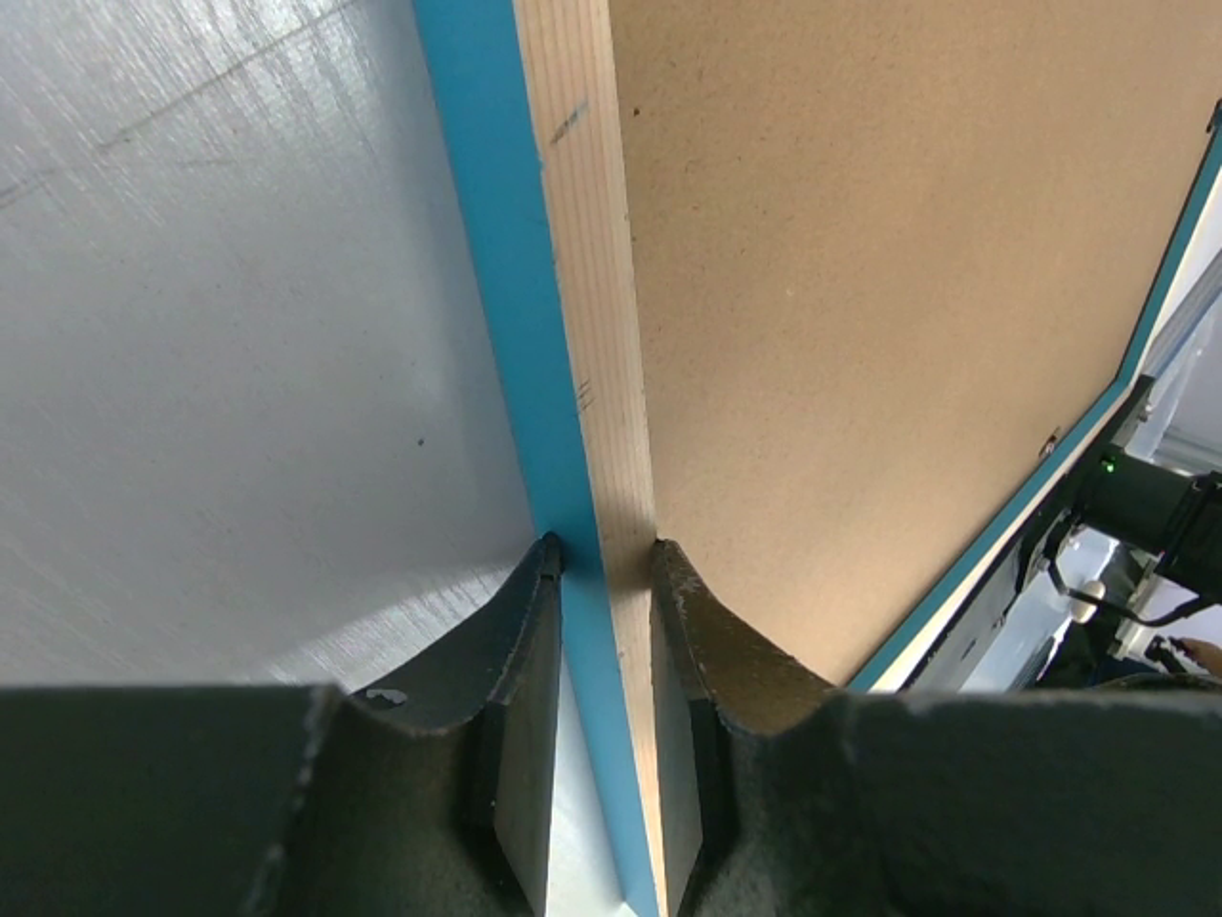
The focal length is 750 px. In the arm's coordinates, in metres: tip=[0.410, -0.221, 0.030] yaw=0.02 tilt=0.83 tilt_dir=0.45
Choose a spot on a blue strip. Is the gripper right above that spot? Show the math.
Blue strip: pixel (468, 39)
Where the gripper would land: (607, 556)
Error right in the image ≈ -0.022 m
Error up in the image ≈ 0.090 m
Image right, in the arm's axes = (cos(yaw), sin(yaw)) = (cos(0.02), sin(0.02)) = (1.000, 0.020)
Image up, in the arm's axes = (-sin(yaw), cos(yaw)) = (-0.020, 1.000)
Move = error right × image right + error up × image up = -0.022 × (1.000, 0.020) + 0.090 × (-0.020, 1.000) = (-0.024, 0.090) m
Target = tip + move = (0.410, -0.221) + (-0.024, 0.090) = (0.386, -0.131) m
Distance to move = √((-0.024)² + 0.090²) = 0.093 m
Lined up (within 0.02 m)? 0.093 ≥ 0.02, so no
